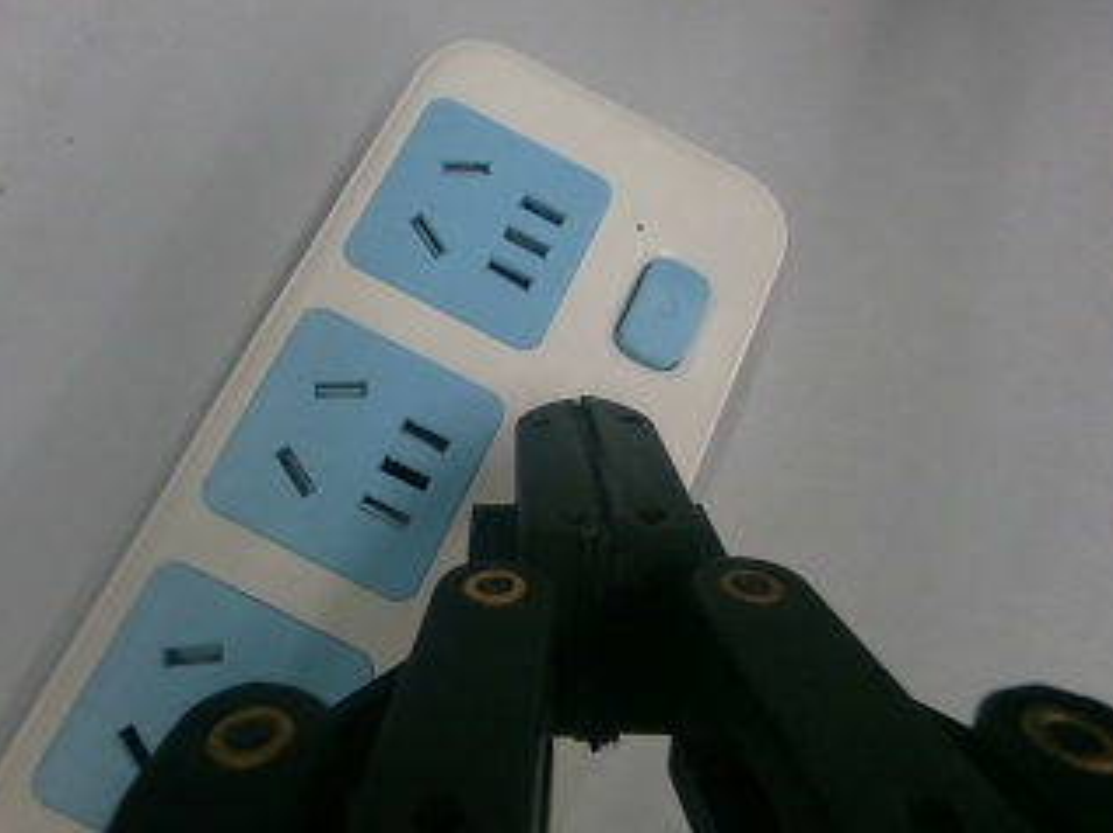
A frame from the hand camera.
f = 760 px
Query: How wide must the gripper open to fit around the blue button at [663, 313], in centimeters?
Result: roughly 1.2 cm
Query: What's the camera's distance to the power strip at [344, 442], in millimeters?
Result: It's roughly 113 mm from the lens.
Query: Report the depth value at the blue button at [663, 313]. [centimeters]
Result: That's 12.3 cm.
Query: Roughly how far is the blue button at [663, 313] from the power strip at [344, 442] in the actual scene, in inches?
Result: They're about 2.1 in apart.
